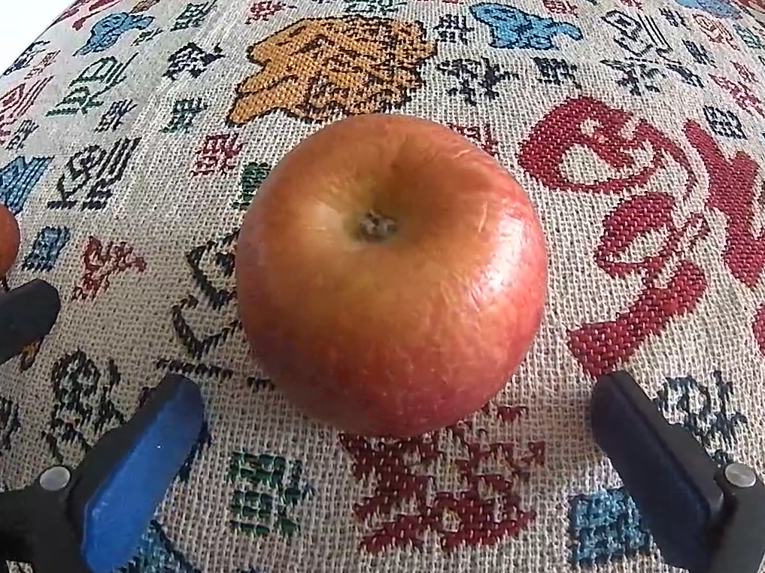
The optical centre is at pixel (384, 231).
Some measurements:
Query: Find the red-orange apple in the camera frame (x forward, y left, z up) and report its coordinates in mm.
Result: (78, 0, -5)
